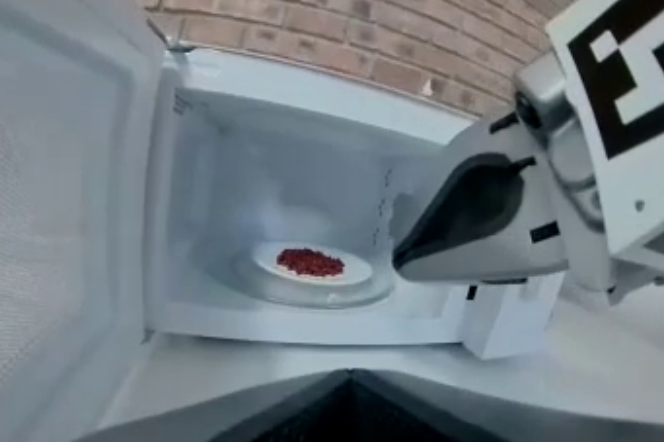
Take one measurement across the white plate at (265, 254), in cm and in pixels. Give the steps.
Actual size ≈ 15.4 cm
Edges: (251, 256), (373, 271)
Size in the image = √((373 − 251)² + (271 − 256)²) = 123 px
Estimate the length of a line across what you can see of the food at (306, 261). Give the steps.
Actual size ≈ 8.4 cm
Edges: (277, 259), (343, 265)
Size in the image = √((343 − 277)² + (265 − 259)²) = 66 px
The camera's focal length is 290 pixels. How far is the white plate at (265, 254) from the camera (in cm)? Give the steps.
Distance from the camera = focal length × actual size ÷ size in the image = 290 × 15.4 ÷ 123 = 36.3 cm
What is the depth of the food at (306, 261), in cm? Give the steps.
Distance from the camera = focal length × actual size ÷ size in the image = 290 × 8.4 ÷ 66 = 36.9 cm
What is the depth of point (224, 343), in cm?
25.5
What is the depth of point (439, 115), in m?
0.24
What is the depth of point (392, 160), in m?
0.51
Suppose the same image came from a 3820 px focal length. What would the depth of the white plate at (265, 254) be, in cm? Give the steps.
Distance from the camera = focal length × actual size ÷ size in the image = 3820 × 15.4 ÷ 123 = 478.3 cm
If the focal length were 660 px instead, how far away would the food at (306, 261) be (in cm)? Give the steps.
Distance from the camera = focal length × actual size ÷ size in the image = 660 × 8.4 ÷ 66 = 84.0 cm
